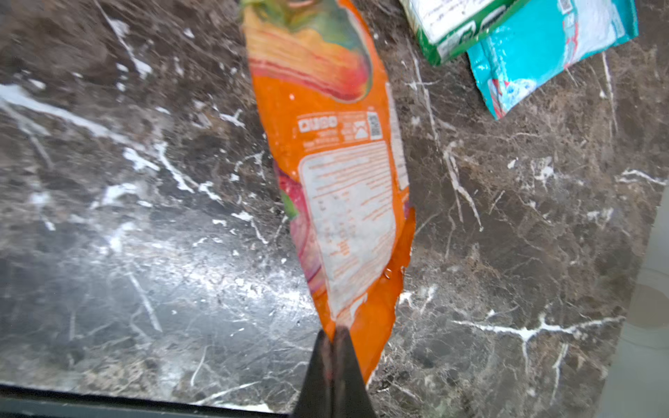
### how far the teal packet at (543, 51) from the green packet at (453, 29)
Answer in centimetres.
9.4 centimetres

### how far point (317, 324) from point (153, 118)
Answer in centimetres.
17.5 centimetres

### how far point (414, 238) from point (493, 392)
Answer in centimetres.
18.7 centimetres

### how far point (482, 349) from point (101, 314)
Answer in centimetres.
31.6 centimetres

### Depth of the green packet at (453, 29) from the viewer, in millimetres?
154 millimetres

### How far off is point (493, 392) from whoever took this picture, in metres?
0.243 metres

